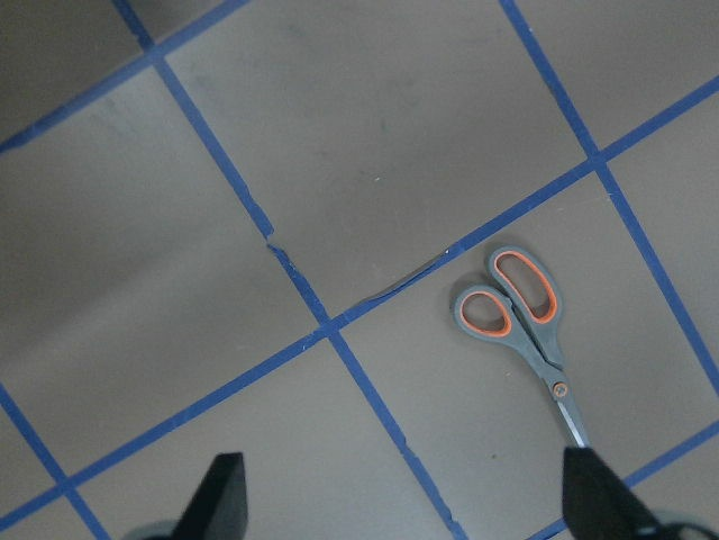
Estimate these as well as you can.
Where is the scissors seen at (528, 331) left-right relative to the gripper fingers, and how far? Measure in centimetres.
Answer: 11.4 centimetres right
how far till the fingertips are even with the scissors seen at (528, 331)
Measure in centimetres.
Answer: ~24.1 centimetres
